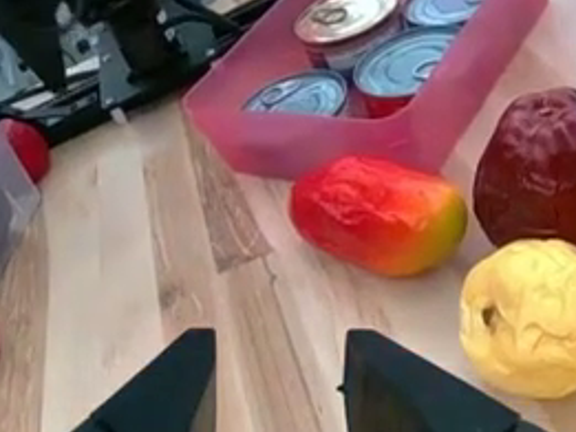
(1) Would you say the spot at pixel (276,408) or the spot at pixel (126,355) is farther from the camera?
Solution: spot at pixel (126,355)
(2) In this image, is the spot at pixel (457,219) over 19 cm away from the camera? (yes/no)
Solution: Yes
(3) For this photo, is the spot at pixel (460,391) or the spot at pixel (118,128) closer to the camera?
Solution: spot at pixel (460,391)
